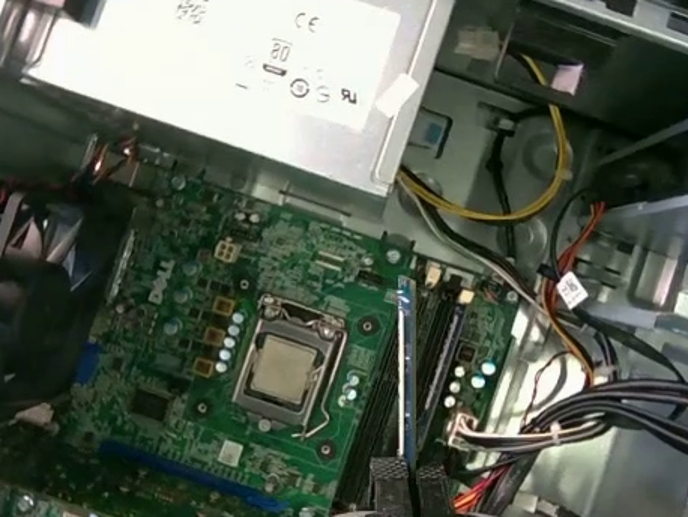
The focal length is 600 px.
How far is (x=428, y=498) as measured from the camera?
0.422 feet

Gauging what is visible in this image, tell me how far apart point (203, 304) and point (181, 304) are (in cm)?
1.3

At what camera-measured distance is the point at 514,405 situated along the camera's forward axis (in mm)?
348

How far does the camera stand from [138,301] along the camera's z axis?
1.145 feet

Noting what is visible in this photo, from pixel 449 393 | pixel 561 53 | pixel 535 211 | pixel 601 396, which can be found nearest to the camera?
pixel 561 53

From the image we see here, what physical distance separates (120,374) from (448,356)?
0.187m

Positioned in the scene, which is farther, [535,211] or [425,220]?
[425,220]

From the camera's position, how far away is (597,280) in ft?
1.128

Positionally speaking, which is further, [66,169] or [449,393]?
[449,393]

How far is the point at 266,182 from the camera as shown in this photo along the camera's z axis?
0.348m

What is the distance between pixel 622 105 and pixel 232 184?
21.4 cm

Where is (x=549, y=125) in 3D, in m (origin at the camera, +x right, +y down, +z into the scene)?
(0.123, -0.080, 0.350)

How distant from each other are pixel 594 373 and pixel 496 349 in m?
0.063

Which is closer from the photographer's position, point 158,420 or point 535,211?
point 535,211

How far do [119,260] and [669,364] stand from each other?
293 mm

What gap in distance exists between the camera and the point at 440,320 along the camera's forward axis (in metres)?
0.335

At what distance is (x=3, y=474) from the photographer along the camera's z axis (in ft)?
0.935

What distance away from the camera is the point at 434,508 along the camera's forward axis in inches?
4.82

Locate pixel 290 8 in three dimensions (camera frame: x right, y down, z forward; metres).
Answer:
(-0.018, -0.086, 0.205)

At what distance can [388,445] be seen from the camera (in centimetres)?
33.9

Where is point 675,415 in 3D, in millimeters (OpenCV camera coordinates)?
(148, 70, 259)

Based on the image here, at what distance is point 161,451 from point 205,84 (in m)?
0.229

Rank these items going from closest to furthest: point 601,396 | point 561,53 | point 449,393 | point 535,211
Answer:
point 561,53 → point 601,396 → point 535,211 → point 449,393
